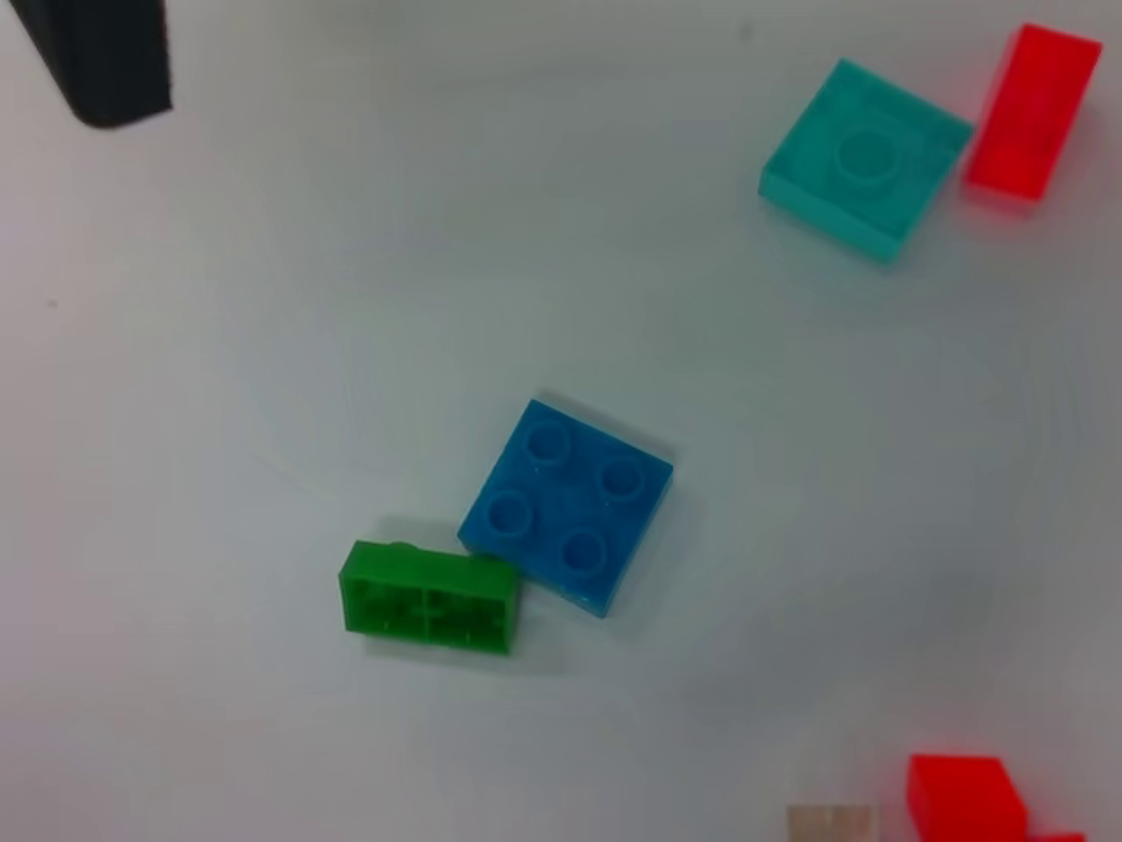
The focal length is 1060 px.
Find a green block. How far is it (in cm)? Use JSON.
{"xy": [430, 599], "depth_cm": 19.2}
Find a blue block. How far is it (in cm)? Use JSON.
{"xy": [570, 506], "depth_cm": 19.6}
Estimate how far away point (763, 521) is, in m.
0.204
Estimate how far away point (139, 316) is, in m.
0.224
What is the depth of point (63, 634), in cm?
20.4
